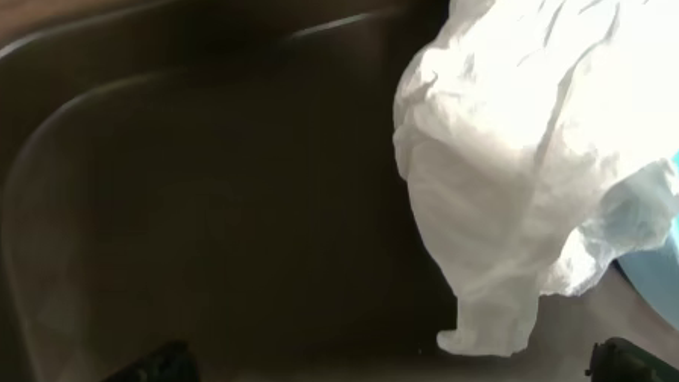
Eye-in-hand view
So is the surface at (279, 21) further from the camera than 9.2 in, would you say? no
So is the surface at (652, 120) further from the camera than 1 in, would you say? yes
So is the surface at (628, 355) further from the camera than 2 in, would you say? yes
